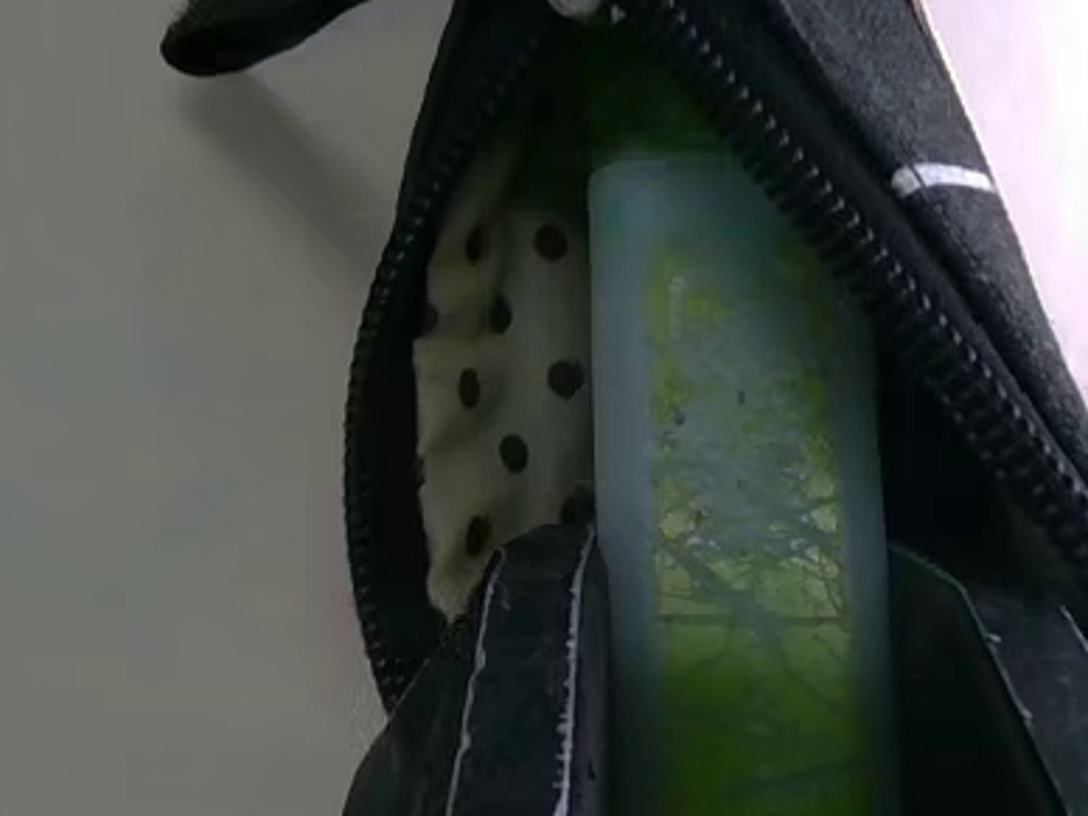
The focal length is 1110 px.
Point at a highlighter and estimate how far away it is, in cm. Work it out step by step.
Position in the image: (747, 607)
Endpoints: (612, 612), (887, 602)
Size in the image = sqrt((887 - 612)^2 + (612 - 602)^2) = 275 px
True size: about 2.1 cm
Distance from the camera = focal length * true size / size in the image = 1110 * 2.1 / 275 = 8.5 cm
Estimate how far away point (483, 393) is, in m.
0.099
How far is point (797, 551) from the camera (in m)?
0.086
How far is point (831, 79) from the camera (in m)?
0.080
